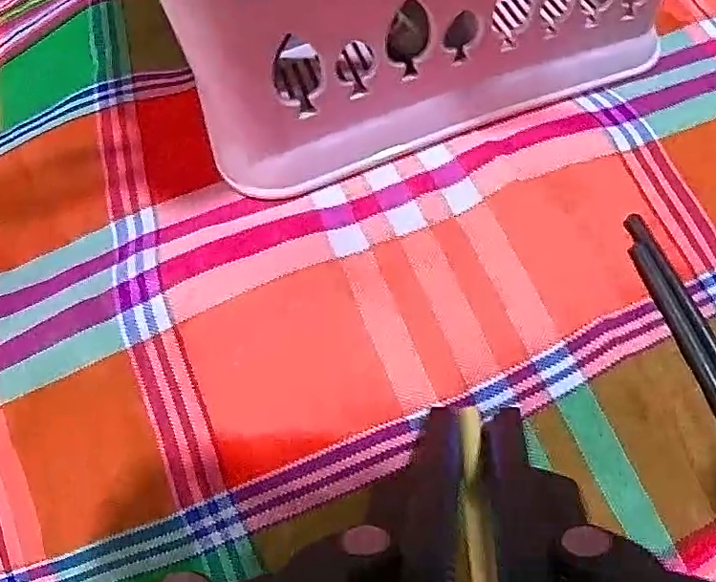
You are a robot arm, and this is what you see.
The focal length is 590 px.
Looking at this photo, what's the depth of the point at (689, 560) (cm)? 10
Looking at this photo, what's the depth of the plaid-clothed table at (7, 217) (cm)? 16
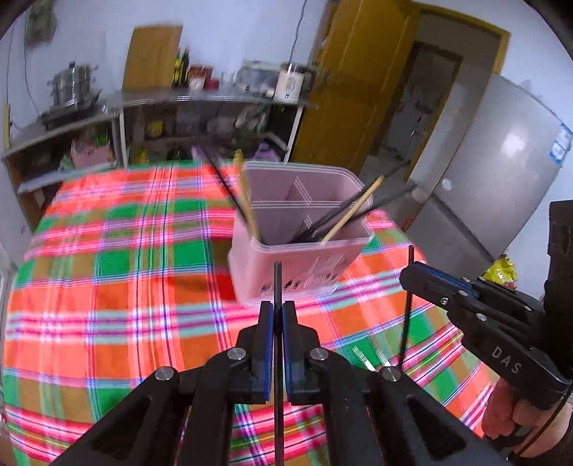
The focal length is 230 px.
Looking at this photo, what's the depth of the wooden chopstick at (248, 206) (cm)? 19
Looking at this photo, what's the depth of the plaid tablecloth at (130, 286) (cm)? 24
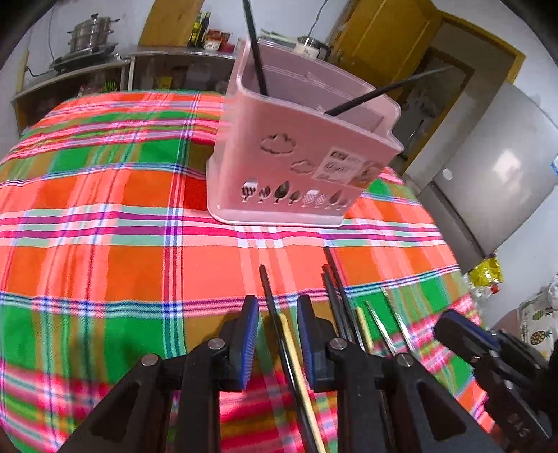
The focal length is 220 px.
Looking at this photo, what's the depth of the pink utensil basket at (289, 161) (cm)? 15
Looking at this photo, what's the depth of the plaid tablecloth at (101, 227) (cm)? 13
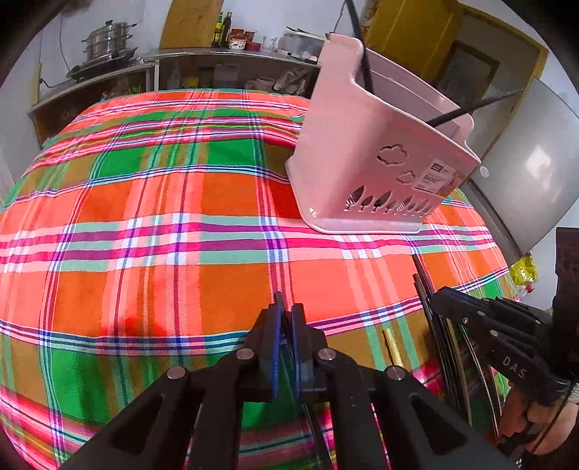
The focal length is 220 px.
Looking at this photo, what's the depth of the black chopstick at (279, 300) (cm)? 13
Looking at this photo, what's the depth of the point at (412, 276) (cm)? 17
